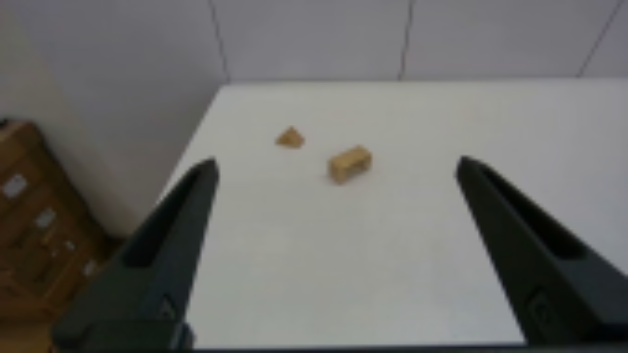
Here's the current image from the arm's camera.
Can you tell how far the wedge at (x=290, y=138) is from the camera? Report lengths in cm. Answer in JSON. {"value_cm": 54.1}
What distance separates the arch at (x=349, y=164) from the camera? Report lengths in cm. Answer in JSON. {"value_cm": 46.0}
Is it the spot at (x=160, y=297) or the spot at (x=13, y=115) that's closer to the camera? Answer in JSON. {"value": "spot at (x=160, y=297)"}
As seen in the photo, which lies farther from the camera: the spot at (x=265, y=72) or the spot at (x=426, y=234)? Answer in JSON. {"value": "spot at (x=265, y=72)"}
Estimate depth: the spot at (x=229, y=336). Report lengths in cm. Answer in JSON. {"value_cm": 31.1}
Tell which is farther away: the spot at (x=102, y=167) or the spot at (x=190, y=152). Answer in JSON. {"value": "spot at (x=102, y=167)"}
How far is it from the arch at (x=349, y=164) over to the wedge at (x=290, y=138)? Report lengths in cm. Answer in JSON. {"value_cm": 13.2}
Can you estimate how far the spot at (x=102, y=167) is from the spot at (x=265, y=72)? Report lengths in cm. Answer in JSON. {"value_cm": 63.1}
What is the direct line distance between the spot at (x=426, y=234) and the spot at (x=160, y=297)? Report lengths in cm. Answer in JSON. {"value_cm": 37.4}
